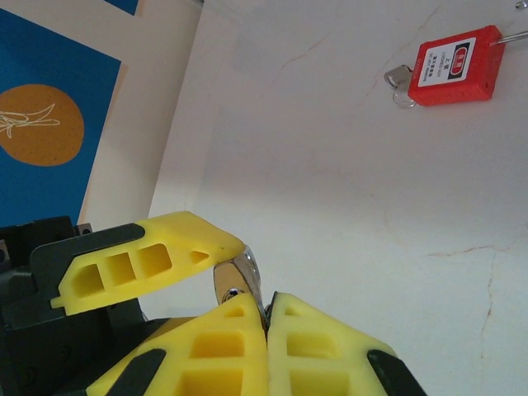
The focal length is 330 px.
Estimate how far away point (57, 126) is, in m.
0.647
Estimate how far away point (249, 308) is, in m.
0.082
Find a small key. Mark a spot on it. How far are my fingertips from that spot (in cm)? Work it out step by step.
Where the fingertips would meet: at (267, 313), depth ≈ 9.4 cm
Small key: at (400, 82), depth ≈ 24.0 cm
Forward = object depth − fingertip depth = 24.0 − 9.4 = 14.6 cm
Right of the fingertips ≈ 10.2 cm
Down from the fingertips ≈ -12.0 cm
Straight-line distance = √(forward² + right² + down²) = √(14.6² + 10.2² + (-12.0)²) = 21.5 cm
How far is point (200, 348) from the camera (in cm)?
7.1
